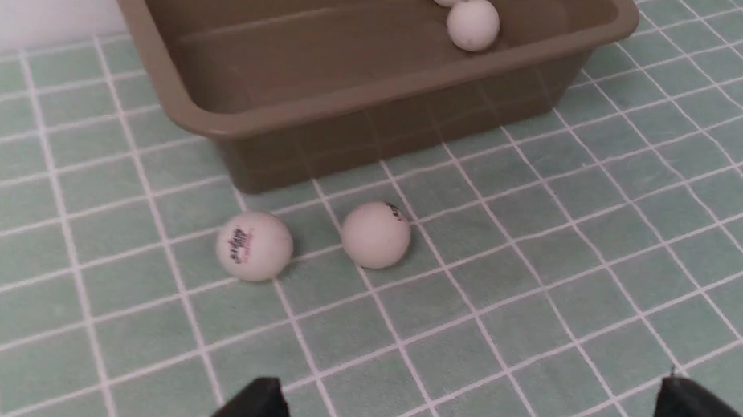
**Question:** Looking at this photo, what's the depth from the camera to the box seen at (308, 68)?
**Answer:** 21.0 in

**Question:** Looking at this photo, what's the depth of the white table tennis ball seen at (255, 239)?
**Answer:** 15.2 in

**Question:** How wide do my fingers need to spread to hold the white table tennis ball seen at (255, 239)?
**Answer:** 1.5 in

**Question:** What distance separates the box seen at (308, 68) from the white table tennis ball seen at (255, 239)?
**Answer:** 7.7 in

